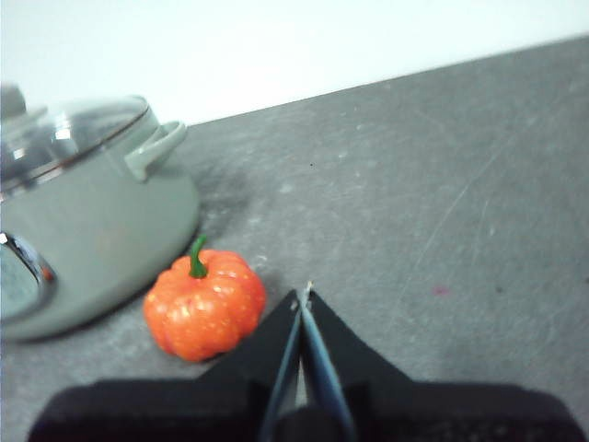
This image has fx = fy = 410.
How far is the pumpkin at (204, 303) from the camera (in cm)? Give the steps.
True size ≈ 8.1 cm
Edge pixels: (159, 347), (247, 264)
Size in pixels = sqrt((247 - 159)^2 + (347 - 264)^2) = 121 px
Distance from the camera = focal length * true size / size in pixels = 410 * 8.1 / 121 = 27.4 cm
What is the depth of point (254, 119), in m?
0.753
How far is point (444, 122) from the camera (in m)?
0.509
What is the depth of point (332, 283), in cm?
32.6
